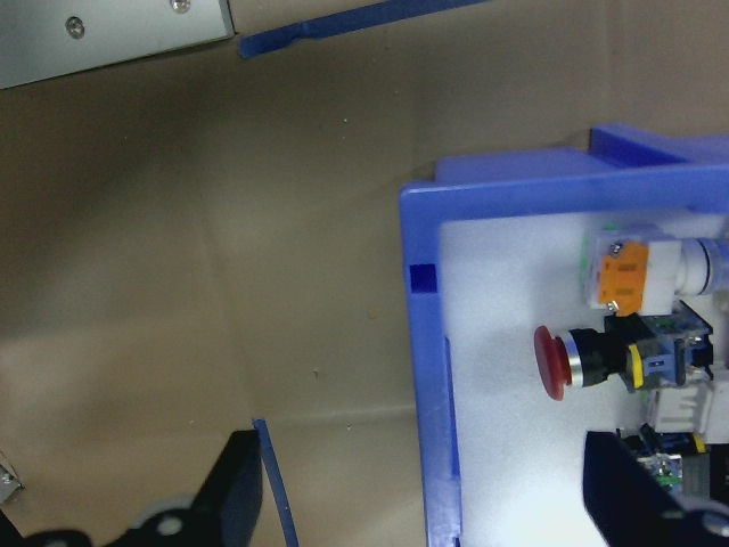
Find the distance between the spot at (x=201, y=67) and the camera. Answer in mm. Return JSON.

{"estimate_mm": 287}

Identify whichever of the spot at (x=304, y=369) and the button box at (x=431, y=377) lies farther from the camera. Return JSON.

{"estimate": "spot at (x=304, y=369)"}

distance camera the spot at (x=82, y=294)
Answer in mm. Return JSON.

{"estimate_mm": 343}

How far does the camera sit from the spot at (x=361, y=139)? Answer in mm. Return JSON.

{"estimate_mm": 291}

